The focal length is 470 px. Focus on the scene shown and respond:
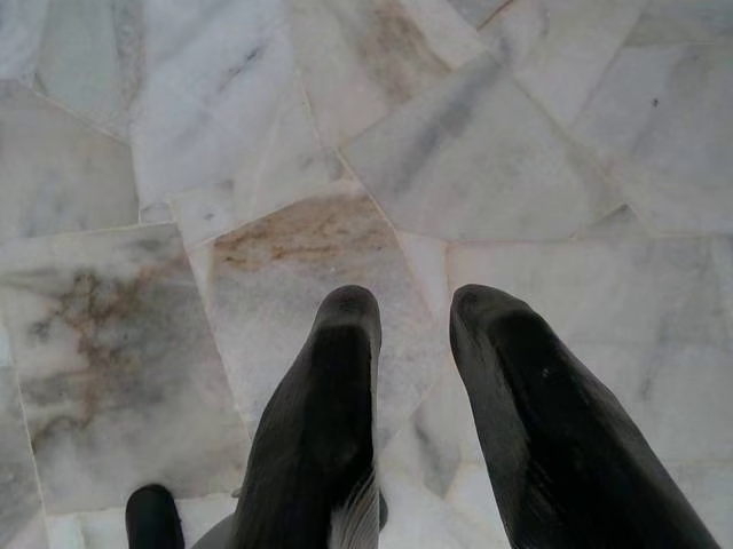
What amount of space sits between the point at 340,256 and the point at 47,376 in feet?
1.639

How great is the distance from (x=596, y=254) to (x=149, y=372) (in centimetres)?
71.5

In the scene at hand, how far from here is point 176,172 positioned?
787 mm

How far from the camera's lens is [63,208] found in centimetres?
79.1

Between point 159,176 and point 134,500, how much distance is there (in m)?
0.509

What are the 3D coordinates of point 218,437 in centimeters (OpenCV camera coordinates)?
(-22.1, 24.4, 68.2)

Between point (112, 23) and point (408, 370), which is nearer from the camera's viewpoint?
point (408, 370)

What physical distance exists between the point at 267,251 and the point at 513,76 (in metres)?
0.518

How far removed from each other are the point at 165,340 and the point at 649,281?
0.751 metres

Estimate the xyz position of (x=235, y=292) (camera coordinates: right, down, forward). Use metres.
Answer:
(-0.208, 0.031, 0.729)

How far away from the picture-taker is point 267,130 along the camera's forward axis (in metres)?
0.791

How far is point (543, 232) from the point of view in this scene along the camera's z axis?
722 mm

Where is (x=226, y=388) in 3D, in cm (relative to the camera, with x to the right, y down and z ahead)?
(-21.3, 17.5, 69.7)

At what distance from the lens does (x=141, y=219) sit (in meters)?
0.772

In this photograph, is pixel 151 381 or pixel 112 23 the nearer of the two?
pixel 151 381

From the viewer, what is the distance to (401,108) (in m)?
0.785

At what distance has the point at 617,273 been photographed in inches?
27.61

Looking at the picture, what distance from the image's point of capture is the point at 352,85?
0.801m

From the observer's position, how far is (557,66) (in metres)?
0.802

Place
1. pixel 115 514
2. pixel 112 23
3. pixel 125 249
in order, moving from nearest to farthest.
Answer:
pixel 115 514 < pixel 125 249 < pixel 112 23

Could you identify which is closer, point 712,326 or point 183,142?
point 712,326

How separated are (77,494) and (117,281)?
0.322 meters

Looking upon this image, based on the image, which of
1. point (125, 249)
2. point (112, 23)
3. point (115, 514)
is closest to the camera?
point (115, 514)
